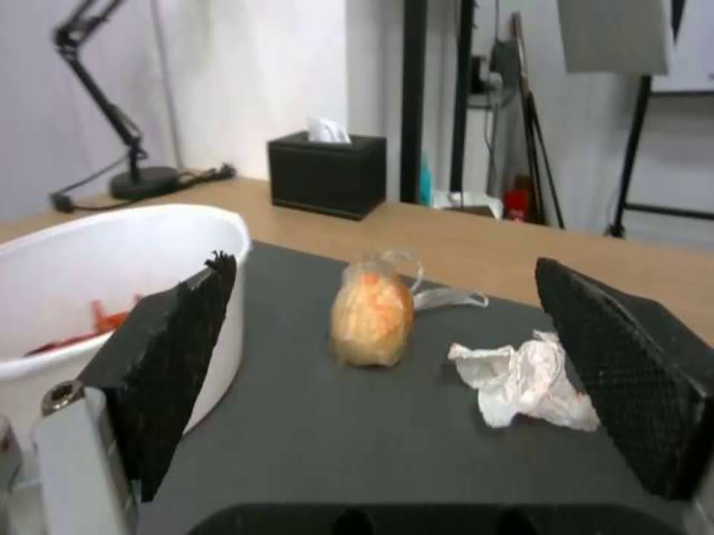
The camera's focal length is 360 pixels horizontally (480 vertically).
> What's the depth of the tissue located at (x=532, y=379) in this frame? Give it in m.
0.292 m.
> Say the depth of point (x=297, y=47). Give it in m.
I'd say 0.724 m.
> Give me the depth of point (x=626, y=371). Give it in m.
I'd say 0.085 m.
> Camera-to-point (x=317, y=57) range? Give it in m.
I'd say 0.711 m.
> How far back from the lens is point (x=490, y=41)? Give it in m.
Estimated at 2.275 m.
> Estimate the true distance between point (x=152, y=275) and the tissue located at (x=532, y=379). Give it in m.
About 0.379 m apart.
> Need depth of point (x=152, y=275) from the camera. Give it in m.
It's roughly 0.384 m from the lens.
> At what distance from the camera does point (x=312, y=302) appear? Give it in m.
Looks like 0.431 m.
